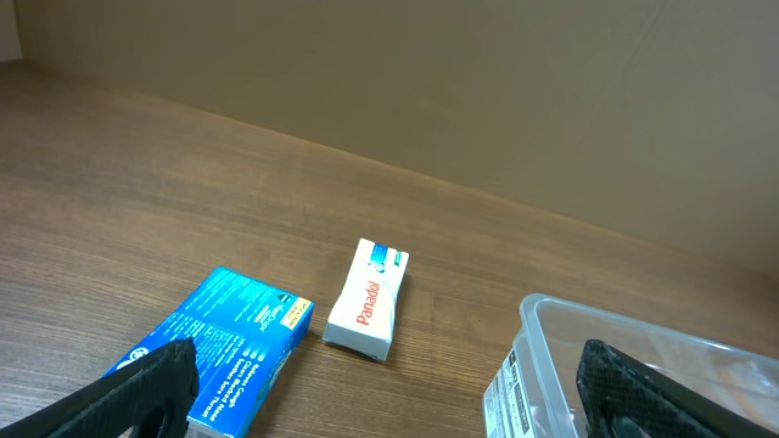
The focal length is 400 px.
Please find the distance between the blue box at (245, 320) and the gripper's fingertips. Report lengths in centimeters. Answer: 19.3
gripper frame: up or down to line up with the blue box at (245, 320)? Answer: down
